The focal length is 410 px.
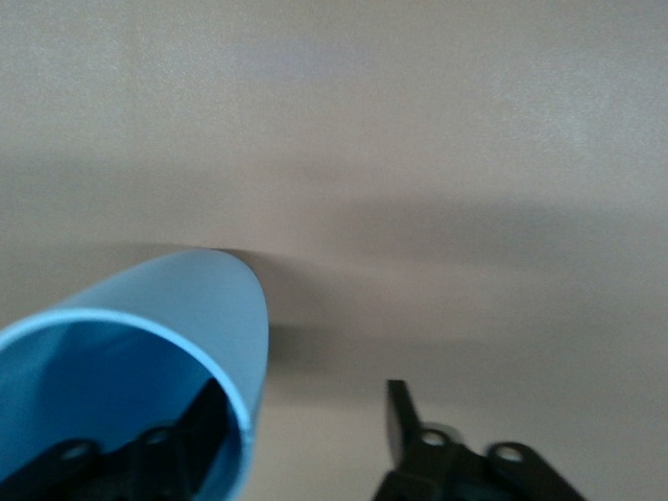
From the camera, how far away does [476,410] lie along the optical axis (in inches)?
8.98

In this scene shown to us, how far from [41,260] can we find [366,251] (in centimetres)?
16.4

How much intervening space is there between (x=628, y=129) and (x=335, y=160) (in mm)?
139

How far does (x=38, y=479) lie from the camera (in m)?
0.10

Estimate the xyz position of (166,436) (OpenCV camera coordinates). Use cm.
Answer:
(-4.8, 5.2, 11.3)

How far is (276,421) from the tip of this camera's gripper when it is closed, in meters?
0.08

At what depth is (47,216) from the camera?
196mm

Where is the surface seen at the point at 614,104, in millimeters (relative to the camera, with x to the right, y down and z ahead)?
(129, -69, 186)

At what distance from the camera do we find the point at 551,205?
0.649ft

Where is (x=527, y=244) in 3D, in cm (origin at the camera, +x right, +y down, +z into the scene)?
(9.6, -0.4, 20.3)

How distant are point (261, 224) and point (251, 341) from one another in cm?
7.5

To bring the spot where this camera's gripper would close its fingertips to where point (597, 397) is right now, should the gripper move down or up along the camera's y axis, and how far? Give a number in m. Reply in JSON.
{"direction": "down", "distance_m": 0.023}

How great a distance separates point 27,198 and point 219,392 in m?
0.14

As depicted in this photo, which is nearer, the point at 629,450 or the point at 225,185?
the point at 225,185

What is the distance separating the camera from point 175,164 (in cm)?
19.0

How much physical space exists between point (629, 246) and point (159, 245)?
23.8cm

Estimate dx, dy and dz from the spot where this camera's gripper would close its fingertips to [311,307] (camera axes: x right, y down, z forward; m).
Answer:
(-0.002, -0.031, 0.046)

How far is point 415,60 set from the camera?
7.08 inches

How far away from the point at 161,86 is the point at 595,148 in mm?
205

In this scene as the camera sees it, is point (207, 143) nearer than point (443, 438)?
No

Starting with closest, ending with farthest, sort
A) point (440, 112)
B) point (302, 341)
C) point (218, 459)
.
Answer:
point (218, 459)
point (440, 112)
point (302, 341)

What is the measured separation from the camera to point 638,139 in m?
0.19

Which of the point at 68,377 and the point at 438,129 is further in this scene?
the point at 438,129

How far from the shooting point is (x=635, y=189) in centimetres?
19.6

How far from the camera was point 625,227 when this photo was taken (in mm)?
201

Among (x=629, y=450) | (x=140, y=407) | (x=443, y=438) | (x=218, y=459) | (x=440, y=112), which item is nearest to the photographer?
(x=443, y=438)

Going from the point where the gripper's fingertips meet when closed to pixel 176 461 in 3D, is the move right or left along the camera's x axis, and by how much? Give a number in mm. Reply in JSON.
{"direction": "left", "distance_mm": 30}
